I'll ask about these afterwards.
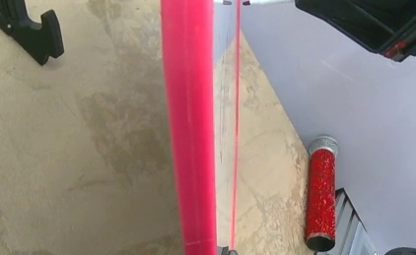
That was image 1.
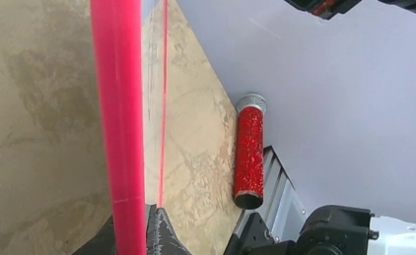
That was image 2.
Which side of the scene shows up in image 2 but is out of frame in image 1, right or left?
right
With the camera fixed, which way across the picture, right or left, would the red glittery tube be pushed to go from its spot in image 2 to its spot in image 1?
right
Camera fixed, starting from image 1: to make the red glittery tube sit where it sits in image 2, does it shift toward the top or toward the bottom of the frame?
toward the top
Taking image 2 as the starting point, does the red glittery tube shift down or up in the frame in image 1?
down
